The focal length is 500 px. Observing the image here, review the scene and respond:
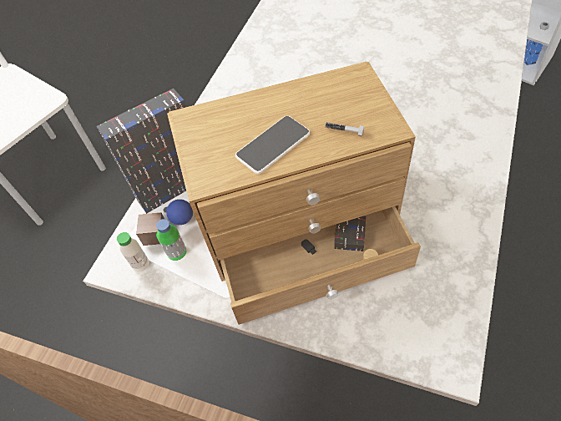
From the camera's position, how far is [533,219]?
2151mm

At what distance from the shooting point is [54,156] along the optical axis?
2593 mm

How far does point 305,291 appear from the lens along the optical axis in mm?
1112

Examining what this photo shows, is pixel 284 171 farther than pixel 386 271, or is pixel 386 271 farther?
pixel 386 271

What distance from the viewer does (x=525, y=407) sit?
1.73 metres

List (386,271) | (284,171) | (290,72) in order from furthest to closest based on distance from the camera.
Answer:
1. (290,72)
2. (386,271)
3. (284,171)

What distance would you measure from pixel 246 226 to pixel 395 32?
3.397 feet

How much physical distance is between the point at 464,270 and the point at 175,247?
2.284 feet

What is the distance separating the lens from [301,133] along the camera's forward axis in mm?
1008

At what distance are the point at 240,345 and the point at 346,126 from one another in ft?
3.96

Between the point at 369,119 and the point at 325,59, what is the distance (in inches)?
27.45

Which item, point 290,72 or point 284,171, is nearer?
point 284,171

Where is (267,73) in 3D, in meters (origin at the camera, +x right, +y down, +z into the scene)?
(-0.042, -0.447, 1.635)

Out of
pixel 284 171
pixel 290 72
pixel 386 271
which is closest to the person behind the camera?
pixel 284 171

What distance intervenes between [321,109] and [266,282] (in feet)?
1.40

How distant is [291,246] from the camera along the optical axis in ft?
4.08

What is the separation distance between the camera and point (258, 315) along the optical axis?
1.13 metres

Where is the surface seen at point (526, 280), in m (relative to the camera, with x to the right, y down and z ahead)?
(1.005, 0.285, 1.993)

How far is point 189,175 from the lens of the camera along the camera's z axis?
98.0cm

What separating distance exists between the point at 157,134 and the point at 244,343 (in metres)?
1.04

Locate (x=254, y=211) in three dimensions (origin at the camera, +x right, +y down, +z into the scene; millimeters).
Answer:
(-52, 3, 1011)

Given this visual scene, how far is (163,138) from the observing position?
120.7 centimetres
